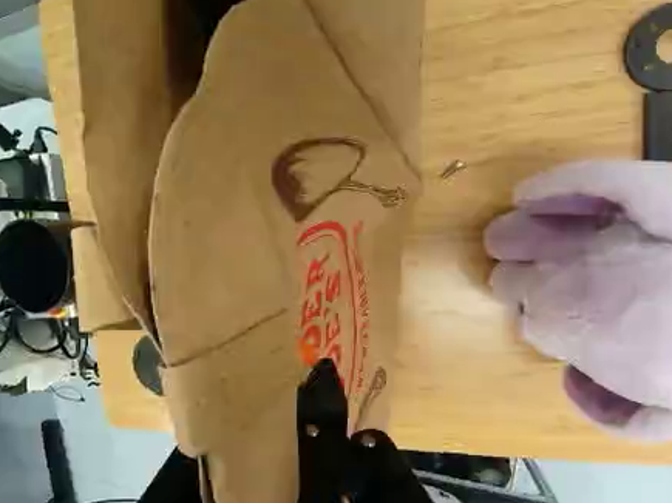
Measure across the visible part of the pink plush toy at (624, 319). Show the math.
True size ≈ 18.6 cm
Edges: (624, 161), (624, 434)
Size in the image = 434 - 161 = 273 px
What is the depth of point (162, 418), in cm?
54.3
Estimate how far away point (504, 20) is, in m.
0.349
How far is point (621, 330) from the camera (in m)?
0.214
